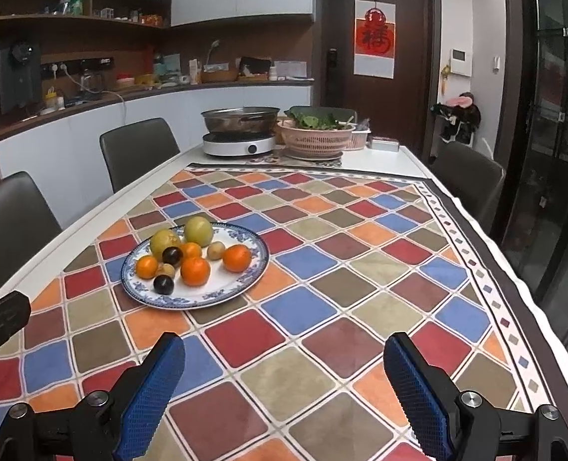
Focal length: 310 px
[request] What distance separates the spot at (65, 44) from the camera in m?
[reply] 1.16 metres
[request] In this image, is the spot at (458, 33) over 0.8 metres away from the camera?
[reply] Yes
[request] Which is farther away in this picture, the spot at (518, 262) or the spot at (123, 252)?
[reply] The spot at (518, 262)
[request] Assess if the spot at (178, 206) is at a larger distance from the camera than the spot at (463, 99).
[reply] No
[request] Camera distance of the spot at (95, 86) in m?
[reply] 1.41 metres
